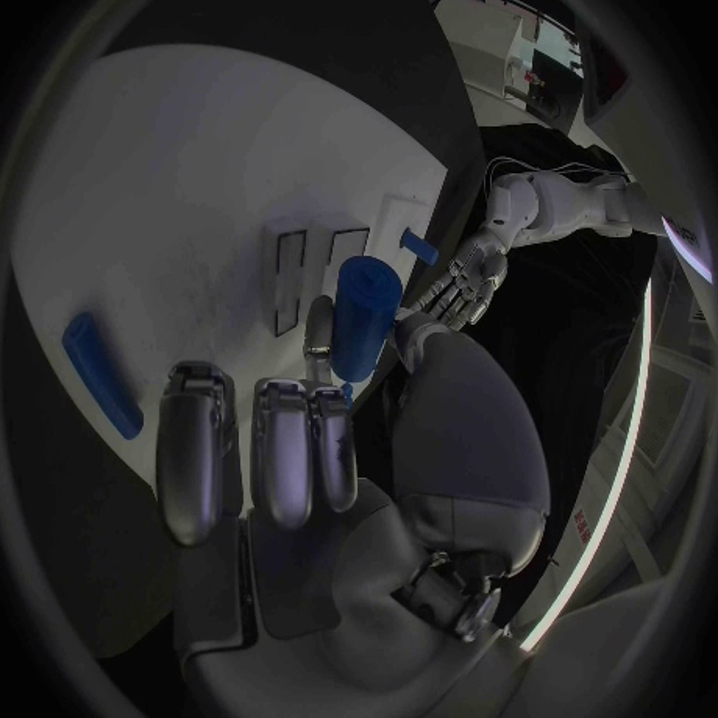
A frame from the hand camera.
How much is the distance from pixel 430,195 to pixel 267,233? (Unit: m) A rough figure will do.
Roughly 0.24 m.
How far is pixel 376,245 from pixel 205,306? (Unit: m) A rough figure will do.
Roughly 0.16 m.
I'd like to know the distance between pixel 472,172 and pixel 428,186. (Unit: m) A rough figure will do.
Roughly 0.26 m.
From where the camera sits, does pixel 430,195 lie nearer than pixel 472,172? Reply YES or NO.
YES.
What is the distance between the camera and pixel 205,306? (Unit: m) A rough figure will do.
Roughly 0.09 m.
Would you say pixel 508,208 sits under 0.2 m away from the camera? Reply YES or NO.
NO.
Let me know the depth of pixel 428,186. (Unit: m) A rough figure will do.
Roughly 0.22 m.
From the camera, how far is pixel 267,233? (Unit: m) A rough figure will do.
Roughly 0.09 m.
